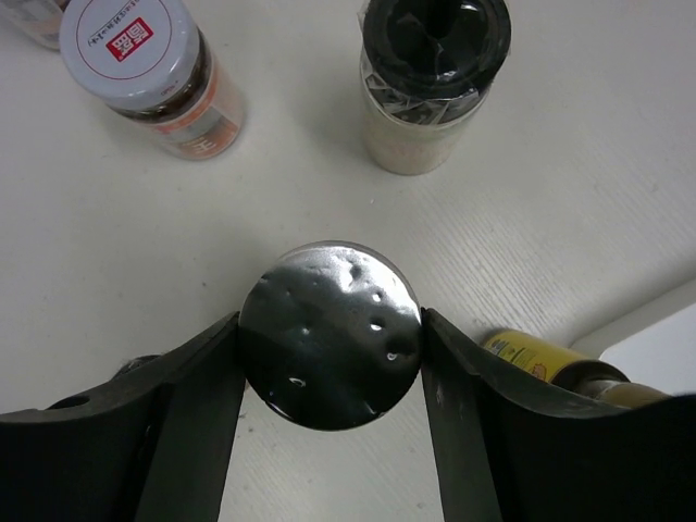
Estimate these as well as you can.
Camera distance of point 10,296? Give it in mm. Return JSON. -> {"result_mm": 283}
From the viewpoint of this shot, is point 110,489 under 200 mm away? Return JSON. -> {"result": true}
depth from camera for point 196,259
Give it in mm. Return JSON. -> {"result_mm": 281}
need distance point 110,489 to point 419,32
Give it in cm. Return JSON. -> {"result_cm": 17.9}
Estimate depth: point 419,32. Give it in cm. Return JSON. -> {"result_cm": 17.2}
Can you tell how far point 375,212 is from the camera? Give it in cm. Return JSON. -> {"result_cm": 28.0}
